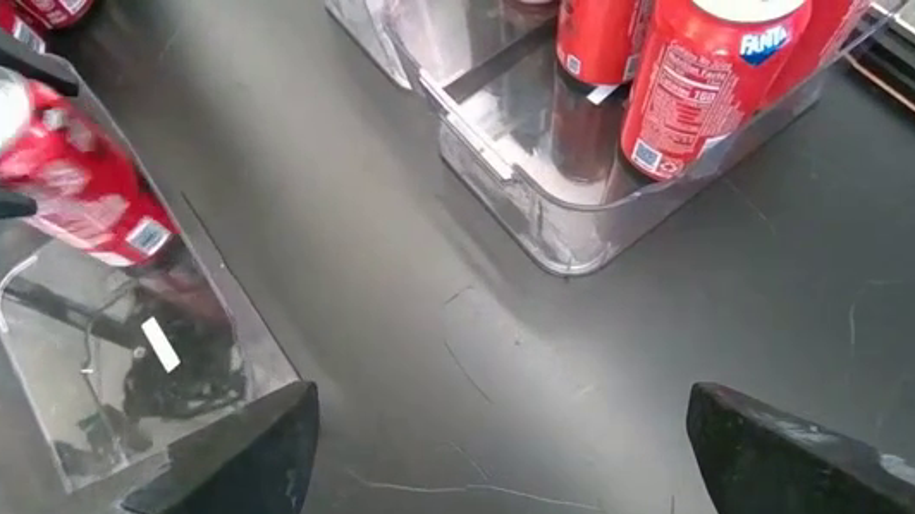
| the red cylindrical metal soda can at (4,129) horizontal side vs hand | left |
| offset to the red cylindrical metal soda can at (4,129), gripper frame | left: 0.219 m; up: 0.046 m; forward: 0.174 m |
